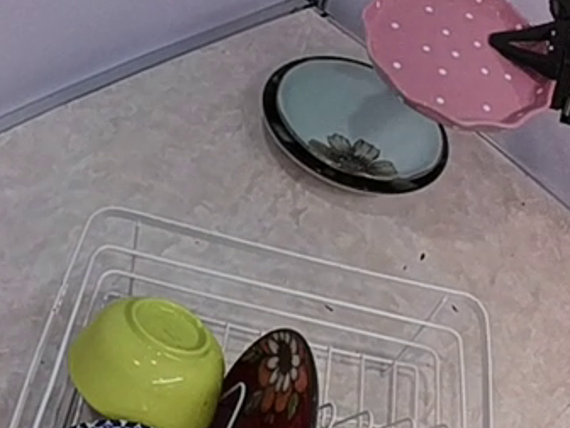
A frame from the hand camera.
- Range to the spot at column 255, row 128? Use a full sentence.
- The spot at column 255, row 128 lies at roughly 0.673 m from the camera.
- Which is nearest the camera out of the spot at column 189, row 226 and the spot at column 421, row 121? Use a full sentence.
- Weighing the spot at column 189, row 226 against the spot at column 421, row 121 for camera distance, the nearer is the spot at column 189, row 226.
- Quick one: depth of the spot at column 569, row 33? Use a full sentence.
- The spot at column 569, row 33 lies at roughly 0.498 m from the camera.
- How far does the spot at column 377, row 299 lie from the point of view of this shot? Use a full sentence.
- The camera sees the spot at column 377, row 299 at a depth of 0.569 m.
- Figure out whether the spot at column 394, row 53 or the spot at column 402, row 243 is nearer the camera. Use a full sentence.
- Measured from the camera, the closer of the spot at column 402, row 243 and the spot at column 394, row 53 is the spot at column 394, row 53.
